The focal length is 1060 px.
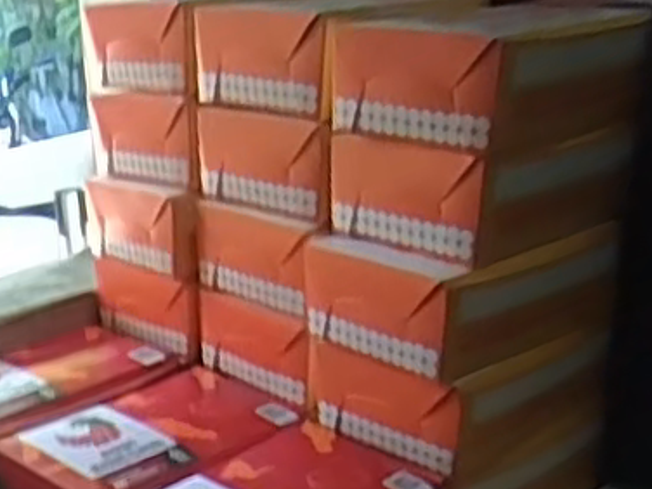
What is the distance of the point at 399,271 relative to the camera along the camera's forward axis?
597 millimetres

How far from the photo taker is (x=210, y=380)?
0.750 meters

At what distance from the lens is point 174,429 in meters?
0.655

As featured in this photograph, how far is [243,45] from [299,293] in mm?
161

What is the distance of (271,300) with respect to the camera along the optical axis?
27.68 inches

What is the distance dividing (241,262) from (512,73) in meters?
0.243

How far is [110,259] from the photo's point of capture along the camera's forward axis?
2.653ft

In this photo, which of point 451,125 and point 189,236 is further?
point 189,236

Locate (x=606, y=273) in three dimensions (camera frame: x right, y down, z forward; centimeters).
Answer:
(18.0, 1.9, 69.3)

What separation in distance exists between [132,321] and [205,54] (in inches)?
8.80

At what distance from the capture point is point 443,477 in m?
0.615

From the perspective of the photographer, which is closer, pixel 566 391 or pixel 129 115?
pixel 566 391

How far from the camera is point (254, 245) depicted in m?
0.710

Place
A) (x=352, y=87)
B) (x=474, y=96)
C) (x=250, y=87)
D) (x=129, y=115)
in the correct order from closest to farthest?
(x=474, y=96) → (x=352, y=87) → (x=250, y=87) → (x=129, y=115)

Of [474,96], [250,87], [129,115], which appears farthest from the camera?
[129,115]

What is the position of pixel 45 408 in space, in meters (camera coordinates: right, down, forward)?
(-0.184, 0.107, 0.684)

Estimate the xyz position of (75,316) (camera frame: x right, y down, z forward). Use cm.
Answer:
(-19.9, 5.7, 83.4)

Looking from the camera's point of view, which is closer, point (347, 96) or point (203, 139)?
point (347, 96)

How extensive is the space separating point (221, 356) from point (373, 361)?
0.161m

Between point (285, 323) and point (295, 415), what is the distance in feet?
0.201

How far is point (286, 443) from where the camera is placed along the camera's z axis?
0.645 metres

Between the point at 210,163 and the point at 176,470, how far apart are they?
0.711ft

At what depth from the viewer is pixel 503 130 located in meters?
0.571
